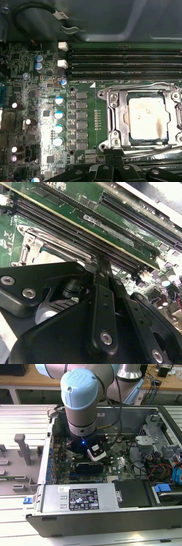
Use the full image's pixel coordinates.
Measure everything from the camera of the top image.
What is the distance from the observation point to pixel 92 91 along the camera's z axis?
18.5 cm

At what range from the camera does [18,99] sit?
0.183 m

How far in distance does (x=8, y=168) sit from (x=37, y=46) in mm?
132

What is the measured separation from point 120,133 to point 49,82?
95 mm

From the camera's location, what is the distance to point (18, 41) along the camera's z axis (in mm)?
198

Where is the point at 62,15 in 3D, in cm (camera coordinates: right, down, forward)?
(-2.6, -7.1, 15.8)

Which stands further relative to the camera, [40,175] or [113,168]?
[40,175]

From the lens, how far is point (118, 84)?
0.187m

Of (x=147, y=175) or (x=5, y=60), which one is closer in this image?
(x=147, y=175)

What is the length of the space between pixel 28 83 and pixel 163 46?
0.163 meters

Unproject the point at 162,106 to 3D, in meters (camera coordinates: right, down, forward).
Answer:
(0.077, 0.017, 0.174)

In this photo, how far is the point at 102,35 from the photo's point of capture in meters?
0.193

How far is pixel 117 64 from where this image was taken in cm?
19.1

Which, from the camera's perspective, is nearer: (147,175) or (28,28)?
(147,175)

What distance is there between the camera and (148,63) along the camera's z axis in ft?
0.628

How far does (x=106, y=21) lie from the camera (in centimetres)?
16.9
